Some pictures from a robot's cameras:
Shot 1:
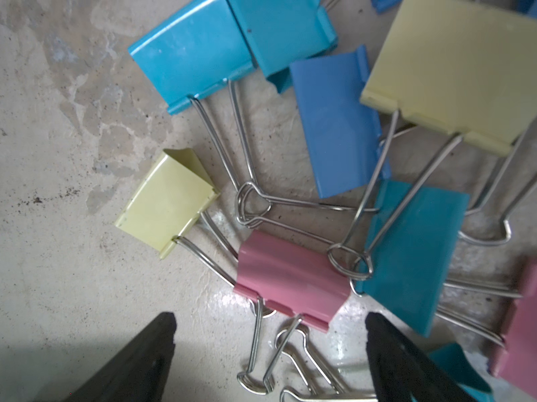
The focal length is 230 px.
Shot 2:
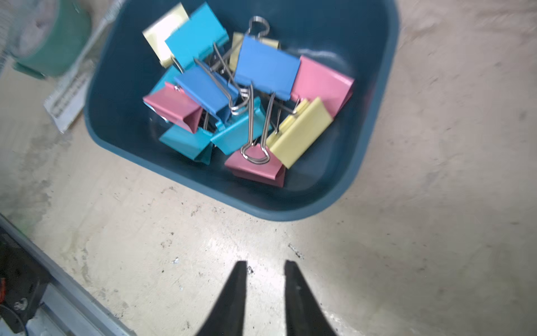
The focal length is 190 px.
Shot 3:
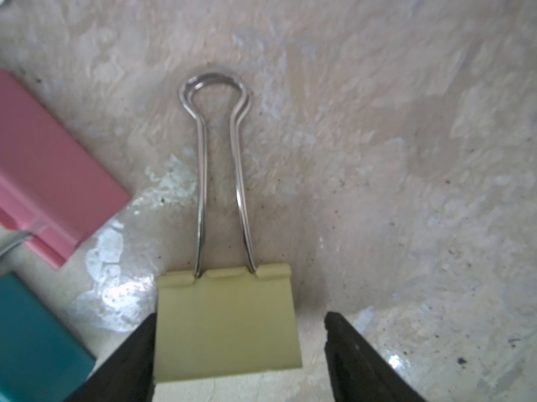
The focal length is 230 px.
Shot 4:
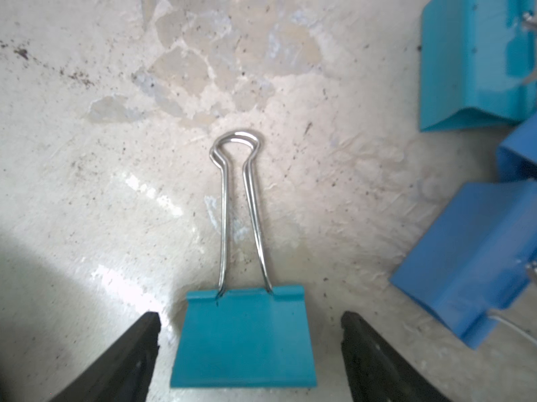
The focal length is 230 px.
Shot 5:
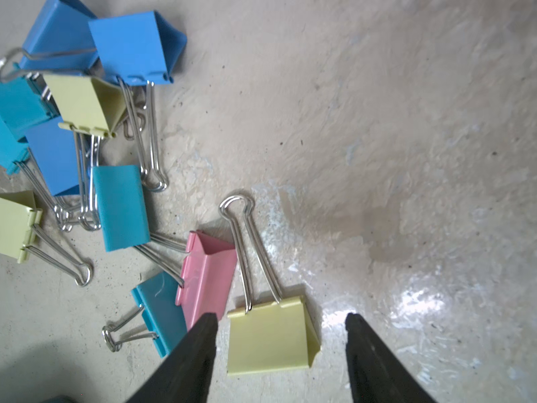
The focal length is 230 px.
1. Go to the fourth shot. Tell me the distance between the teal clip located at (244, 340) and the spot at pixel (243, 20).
131 mm
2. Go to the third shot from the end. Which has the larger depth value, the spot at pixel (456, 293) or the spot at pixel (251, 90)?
the spot at pixel (456, 293)
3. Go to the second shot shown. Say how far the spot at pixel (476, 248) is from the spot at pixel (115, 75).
338 mm
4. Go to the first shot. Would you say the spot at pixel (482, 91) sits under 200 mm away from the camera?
yep
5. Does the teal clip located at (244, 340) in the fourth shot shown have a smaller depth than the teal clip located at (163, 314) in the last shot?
yep
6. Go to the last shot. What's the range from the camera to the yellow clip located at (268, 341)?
132 mm
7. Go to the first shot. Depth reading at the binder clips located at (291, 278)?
108 mm
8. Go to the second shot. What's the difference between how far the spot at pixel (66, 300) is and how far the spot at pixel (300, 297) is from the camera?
157 mm
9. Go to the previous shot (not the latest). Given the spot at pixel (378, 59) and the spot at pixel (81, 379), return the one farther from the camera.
the spot at pixel (378, 59)
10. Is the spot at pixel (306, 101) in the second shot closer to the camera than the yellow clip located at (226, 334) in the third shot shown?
nope
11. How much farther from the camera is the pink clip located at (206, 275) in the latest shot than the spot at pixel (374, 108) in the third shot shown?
52 mm
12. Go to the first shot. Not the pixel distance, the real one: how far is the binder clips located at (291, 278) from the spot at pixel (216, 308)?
62 mm
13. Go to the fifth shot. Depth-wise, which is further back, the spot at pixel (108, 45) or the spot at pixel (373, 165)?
the spot at pixel (108, 45)
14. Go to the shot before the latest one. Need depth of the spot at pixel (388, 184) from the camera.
104 mm
